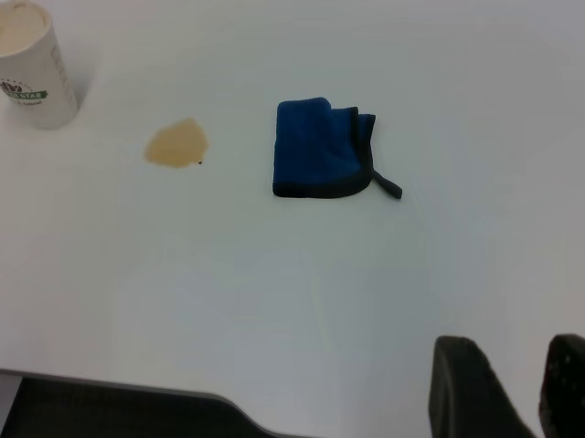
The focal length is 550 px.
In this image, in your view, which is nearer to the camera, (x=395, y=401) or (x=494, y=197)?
(x=395, y=401)

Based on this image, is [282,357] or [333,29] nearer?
[282,357]

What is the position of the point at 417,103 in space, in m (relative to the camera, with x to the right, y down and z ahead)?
(0.148, -0.138, 0.638)

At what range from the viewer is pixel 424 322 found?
496 mm

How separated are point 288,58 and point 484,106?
0.238 metres

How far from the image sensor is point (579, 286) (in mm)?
511

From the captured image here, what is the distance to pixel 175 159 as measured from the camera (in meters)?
0.603

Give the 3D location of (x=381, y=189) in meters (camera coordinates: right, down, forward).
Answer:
(0.097, -0.036, 0.575)

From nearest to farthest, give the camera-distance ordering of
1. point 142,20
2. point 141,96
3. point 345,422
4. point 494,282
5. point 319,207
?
1. point 345,422
2. point 494,282
3. point 319,207
4. point 141,96
5. point 142,20

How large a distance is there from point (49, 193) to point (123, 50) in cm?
22.3

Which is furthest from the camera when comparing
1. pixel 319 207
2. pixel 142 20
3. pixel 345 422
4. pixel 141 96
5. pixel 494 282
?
pixel 142 20

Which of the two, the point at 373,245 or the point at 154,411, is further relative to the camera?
the point at 373,245

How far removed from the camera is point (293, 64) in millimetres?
678

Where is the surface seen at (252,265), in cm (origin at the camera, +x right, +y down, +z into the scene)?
(-3.3, 4.0, 53.1)

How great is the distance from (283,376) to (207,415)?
0.070 m

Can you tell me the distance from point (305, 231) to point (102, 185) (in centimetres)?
22.0

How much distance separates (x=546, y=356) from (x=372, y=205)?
207 millimetres

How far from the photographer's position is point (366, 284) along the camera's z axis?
1.698 feet

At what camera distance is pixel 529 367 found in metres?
0.473

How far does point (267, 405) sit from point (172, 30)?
49.1cm

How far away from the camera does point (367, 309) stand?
0.503 m

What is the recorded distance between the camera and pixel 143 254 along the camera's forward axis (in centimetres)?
54.1

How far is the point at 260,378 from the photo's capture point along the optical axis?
472 mm
